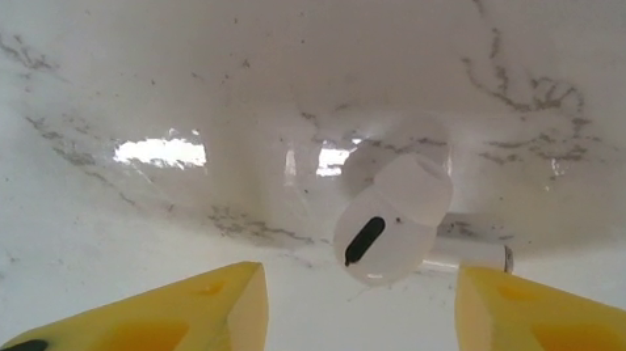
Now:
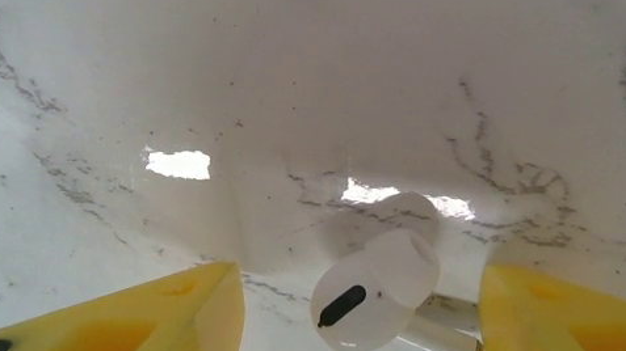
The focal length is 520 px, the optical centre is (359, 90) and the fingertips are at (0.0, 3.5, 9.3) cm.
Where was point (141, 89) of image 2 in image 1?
[138, 37]
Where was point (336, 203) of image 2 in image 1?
[351, 138]
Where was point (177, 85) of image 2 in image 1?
[177, 29]
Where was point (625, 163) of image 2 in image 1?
out of view
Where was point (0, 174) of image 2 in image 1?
out of view
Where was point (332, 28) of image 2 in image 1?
out of view
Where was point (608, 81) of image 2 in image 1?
out of view
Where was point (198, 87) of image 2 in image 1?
[200, 29]
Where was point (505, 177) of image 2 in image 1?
[521, 94]
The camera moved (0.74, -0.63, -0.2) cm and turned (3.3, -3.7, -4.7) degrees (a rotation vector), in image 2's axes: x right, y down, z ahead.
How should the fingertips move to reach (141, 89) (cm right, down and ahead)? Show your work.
In image 1: (138, 37)
Lens distortion: small
Without the rotation = (138, 37) rotated by (-3.3, 3.7, 4.7) degrees = (181, 52)
Parallax in x = 181 - 141 = 40 px
Pixels from centre = 181 - 359 = -178 px
Depth = (focal length * move right - pixels from centre * move ahead) / parallax = (520 * 0.74 - (-178) * (-0.2)) / 40 = (384.8 - 35.6) / 40 = 349.2 / 40 = 8.7 cm
Right of the camera = (x - centre x) * depth / focal length = (141 - 359) * 8.7 / 520 = -3.6 cm
Down from the camera = (y - centre y) * depth / focal length = (89 - 90) * 8.7 / 520 = 0.0 cm
From the fingertips = (right, down, depth) - fingertips = (-3.6, 0.0, 8.7) - (0.0, 3.5, 9.3) = (-3.6, -3.5, -0.6) cm
Between the fingers? no
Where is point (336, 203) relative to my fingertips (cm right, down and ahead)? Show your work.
In image 1: (351, 138)
Lens distortion: small
Without the rotation = (351, 138) rotated by (-3.3, 3.7, 4.7) degrees = (379, 169)
Parallax in x = 379 - 336 = 43 px
Pixels from centre = 379 - 359 = 20 px
Depth = (focal length * move right - pixels from centre * move ahead) / parallax = (520 * 0.74 - 20 * (-0.2)) / 43 = (384.8 - (-4)) / 43 = 388.8 / 43 = 9.0 cm
Right of the camera = (x - centre x) * depth / focal length = (336 - 359) * 9.0 / 520 = -0.4 cm
Down from the camera = (y - centre y) * depth / focal length = (203 - 90) * 9.0 / 520 = 2.0 cm
From the fingertips = (right, down, depth) - fingertips = (-0.4, 2.0, 9.0) - (0.0, 3.5, 9.3) = (-0.4, -1.5, -0.3) cm
Between the fingers? maybe
